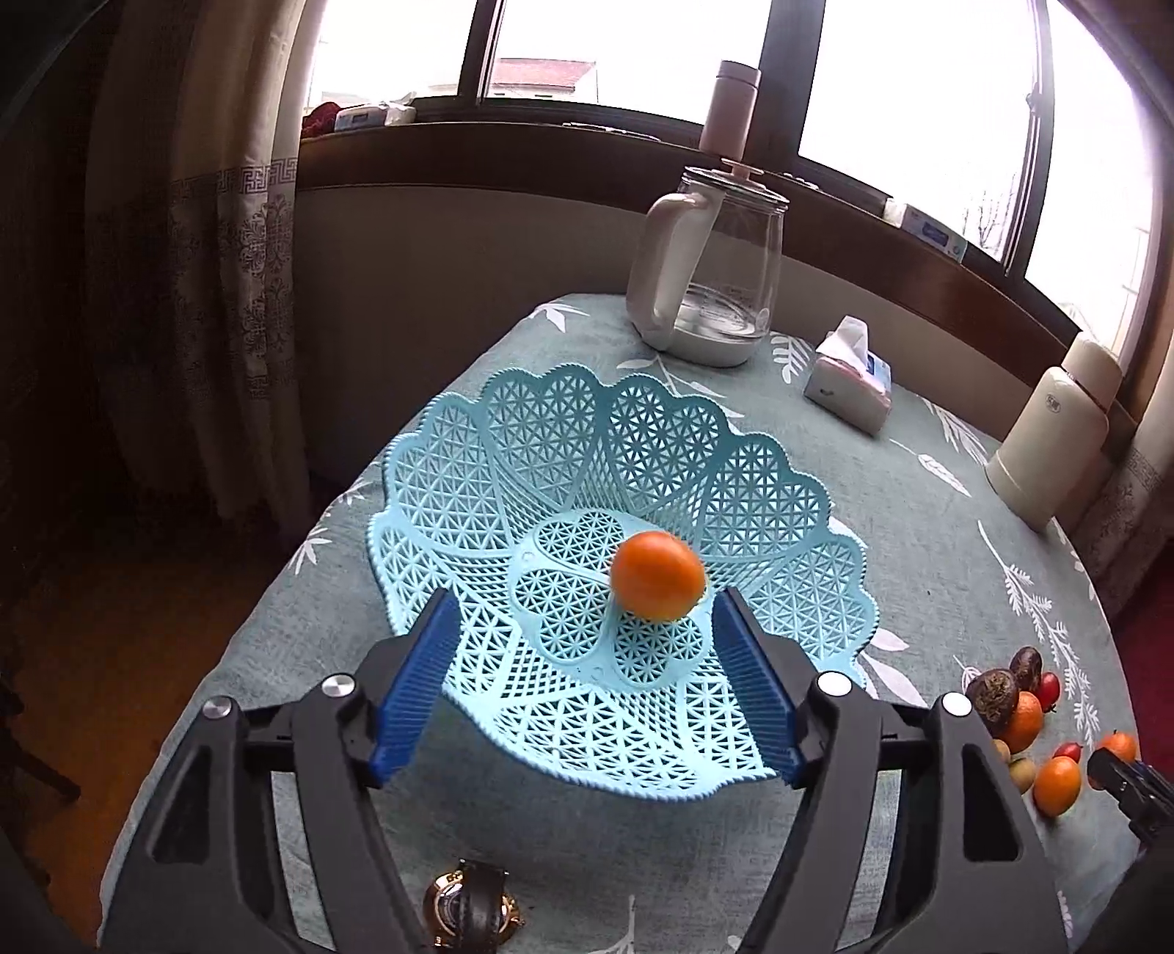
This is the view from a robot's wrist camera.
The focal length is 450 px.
Going by the picture, should the tissue pack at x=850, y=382 be shifted right or left to make it less off-centre? -> Left
For someone standing behind the camera and facing the same way, is the tissue pack to their left or right of the orange at x=658, y=577? -> Right
With view-space z negative in front of the camera, would the orange at x=658, y=577 or the tissue pack have a z of greater magnitude? Answer the tissue pack or the orange at x=658, y=577. -> The tissue pack
If the two objects were slid sideways until they lined up along the camera's line of sight, which would block the other from view, the orange at x=658, y=577 or the tissue pack? -> The orange
